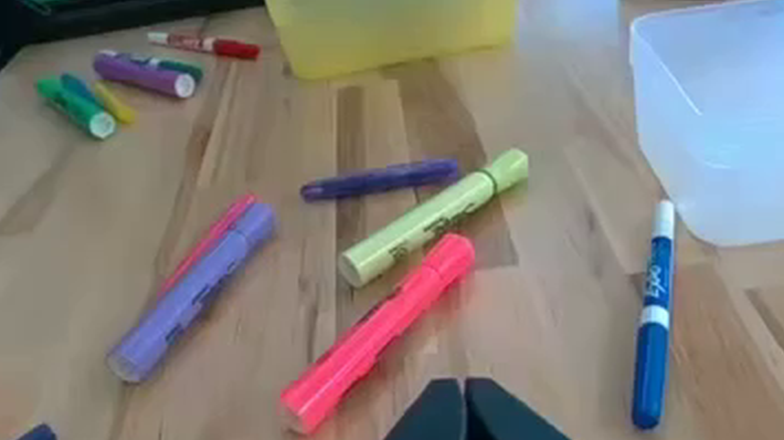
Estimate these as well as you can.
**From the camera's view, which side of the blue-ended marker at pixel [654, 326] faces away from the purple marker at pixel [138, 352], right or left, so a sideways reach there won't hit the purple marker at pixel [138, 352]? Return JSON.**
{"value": "right"}

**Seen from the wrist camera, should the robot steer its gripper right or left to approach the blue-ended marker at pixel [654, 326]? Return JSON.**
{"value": "right"}

